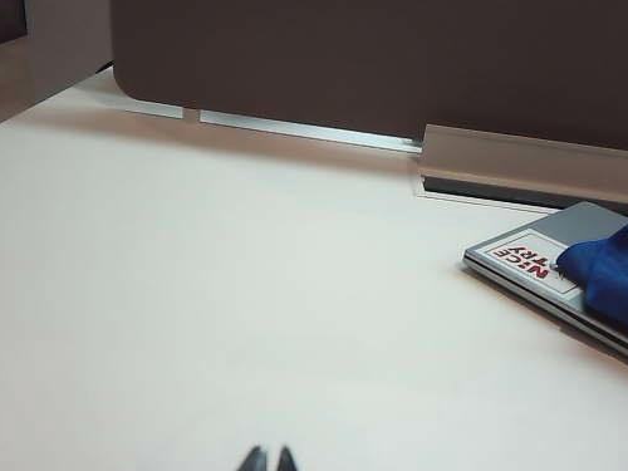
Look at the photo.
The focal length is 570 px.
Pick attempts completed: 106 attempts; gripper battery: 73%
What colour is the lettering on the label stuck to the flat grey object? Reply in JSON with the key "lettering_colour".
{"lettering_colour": "red"}

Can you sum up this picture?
A mostly empty white desk with a dark panel along its back, and a flat grey device with a sticker and some fabric on top at the right.

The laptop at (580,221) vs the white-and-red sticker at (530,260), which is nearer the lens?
the white-and-red sticker

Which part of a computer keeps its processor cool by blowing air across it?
The cooling fan

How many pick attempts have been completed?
106 pick attempts have been completed.

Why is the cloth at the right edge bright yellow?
The cloth at the right edge is actually blue, not yellow.

